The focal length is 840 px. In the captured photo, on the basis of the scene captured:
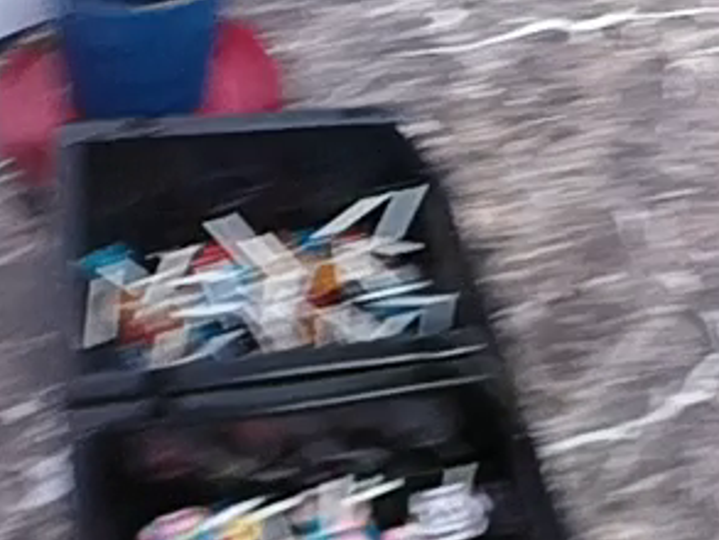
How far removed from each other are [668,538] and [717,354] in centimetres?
11.1

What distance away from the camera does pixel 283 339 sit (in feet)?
1.12

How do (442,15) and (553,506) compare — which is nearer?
(553,506)

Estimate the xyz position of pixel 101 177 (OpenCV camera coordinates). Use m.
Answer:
(-0.101, -0.037, 0.319)

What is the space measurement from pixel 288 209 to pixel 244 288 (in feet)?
0.14

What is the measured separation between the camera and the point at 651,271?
42.9 cm

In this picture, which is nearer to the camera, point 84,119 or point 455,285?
point 455,285

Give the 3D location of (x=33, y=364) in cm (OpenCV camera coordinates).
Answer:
(-13.9, 3.7, 33.9)

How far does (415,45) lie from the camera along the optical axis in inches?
19.71

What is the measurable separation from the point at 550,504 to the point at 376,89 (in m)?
0.26

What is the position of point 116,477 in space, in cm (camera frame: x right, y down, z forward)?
(-8.2, 6.7, 26.7)

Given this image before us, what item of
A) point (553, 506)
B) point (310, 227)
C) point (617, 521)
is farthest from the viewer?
point (310, 227)

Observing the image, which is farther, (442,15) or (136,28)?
(442,15)

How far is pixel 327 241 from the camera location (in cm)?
37.7

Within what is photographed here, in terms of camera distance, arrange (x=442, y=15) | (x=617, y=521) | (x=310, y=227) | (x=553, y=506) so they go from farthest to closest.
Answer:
(x=442, y=15)
(x=310, y=227)
(x=617, y=521)
(x=553, y=506)

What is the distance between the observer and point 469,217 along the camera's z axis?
0.43 meters

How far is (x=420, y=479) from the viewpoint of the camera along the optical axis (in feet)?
1.08

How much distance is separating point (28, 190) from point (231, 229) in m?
0.11

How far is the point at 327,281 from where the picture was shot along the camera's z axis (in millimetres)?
360

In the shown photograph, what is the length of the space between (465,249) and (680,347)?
0.447 feet

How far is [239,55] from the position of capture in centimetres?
43.9

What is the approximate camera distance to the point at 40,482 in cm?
31.1

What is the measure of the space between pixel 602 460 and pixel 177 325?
0.19 m
